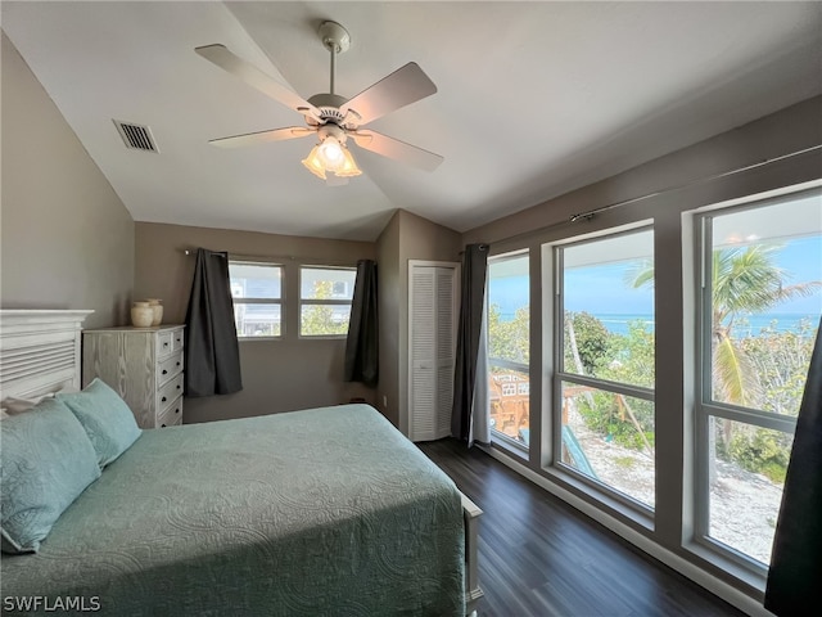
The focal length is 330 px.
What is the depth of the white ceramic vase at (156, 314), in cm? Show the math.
Edges: (154, 298), (159, 325)
True size ~ 24.9 cm
Size in pixels = sqrt((159 - 154)**2 + (325 - 298)**2) = 27 px
Distance = focal length * true size / size in pixels = 330 * 24.9 / 27 = 304.3 cm
